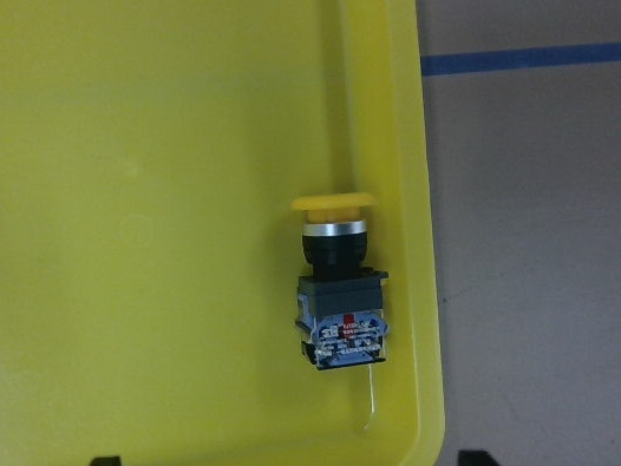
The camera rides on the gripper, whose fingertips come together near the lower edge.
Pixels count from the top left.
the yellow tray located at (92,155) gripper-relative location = Left by 82 millimeters, then up by 98 millimeters, then forward by 101 millimeters
